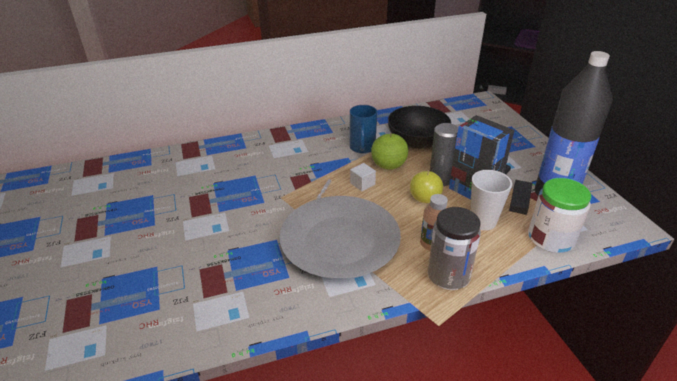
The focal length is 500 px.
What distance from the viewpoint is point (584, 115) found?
0.924m

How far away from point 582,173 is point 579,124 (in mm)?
121

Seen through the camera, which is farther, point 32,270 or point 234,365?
point 32,270

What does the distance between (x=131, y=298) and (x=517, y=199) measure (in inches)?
30.10

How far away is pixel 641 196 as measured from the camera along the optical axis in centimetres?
119.0

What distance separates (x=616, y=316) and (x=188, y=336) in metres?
1.128

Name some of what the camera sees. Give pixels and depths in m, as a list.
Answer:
- jar (453,248): 0.808 m
- cup (489,200): 0.938 m
- block (520,197): 1.044 m

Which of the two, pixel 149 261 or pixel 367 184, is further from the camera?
pixel 367 184

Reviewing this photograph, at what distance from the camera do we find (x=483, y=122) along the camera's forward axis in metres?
1.012

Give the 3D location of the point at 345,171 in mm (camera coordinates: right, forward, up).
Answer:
(16, 1154, 42)

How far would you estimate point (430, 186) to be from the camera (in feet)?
3.347

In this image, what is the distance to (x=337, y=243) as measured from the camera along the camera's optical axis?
3.159 ft

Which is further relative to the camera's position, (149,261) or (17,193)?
(17,193)

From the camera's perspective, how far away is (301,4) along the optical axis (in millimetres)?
2153

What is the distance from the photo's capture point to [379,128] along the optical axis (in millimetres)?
1304

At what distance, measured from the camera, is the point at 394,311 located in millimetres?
839

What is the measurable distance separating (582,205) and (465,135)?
252 mm

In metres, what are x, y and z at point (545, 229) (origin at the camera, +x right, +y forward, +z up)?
(0.377, 0.919, -0.071)
